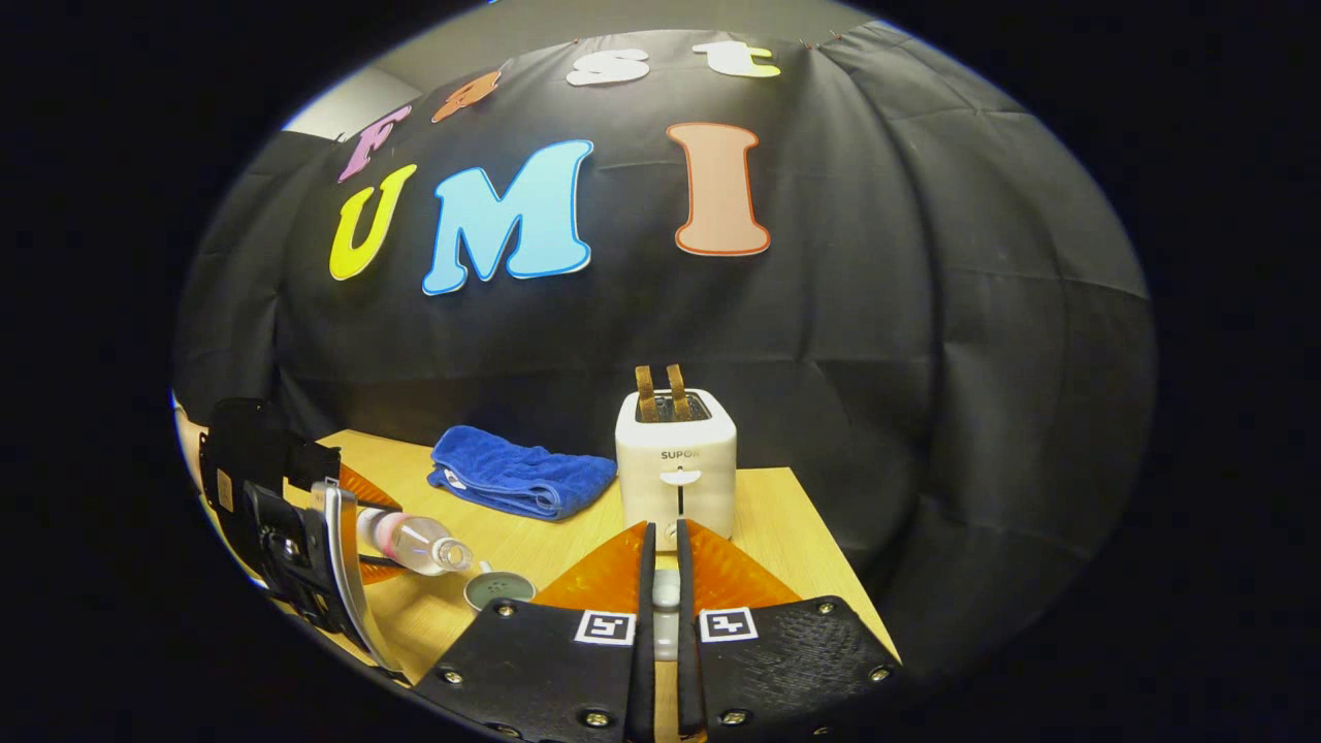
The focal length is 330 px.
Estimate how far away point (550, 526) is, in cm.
37.7
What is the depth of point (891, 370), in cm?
42.3
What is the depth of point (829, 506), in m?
0.51
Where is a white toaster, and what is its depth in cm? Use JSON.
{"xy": [672, 452], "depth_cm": 29.5}
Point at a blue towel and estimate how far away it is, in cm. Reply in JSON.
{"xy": [524, 481], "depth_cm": 44.4}
